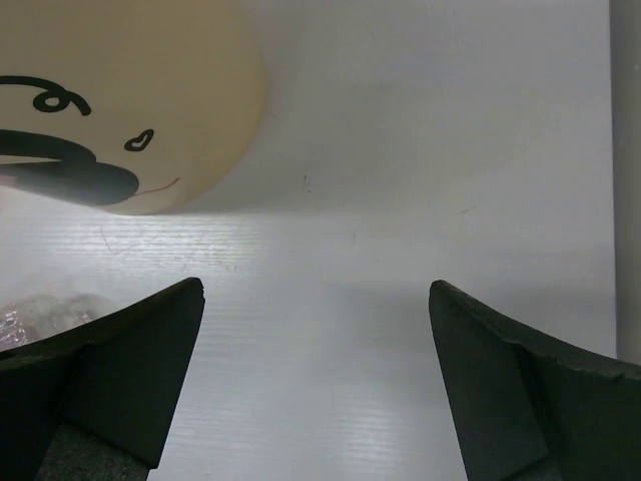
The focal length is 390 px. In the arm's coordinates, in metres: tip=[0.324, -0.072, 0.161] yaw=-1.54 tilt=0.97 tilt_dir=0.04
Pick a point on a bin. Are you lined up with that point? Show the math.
Bin: at (121, 100)
Spot straight below the gripper: (324, 282)
Offset right in the image ≈ -0.077 m
Offset up in the image ≈ 0.074 m
Image right, in the arm's axes = (cos(yaw), sin(yaw)) = (cos(-1.54), sin(-1.54)) = (0.031, -1.000)
Image up, in the arm's axes = (-sin(yaw), cos(yaw)) = (1.000, 0.031)
Move = offset right * image right + offset up * image up = -0.077 * (0.031, -1.000) + 0.074 * (1.000, 0.031) = (0.072, 0.079) m
Goal = tip + move = (0.324, -0.072) + (0.072, 0.079) = (0.396, 0.007) m
Length of the move = sqrt(0.072^2 + 0.079^2) = 0.107 m
Lined up (within 0.02 m)? 0.107 >= 0.02, so no
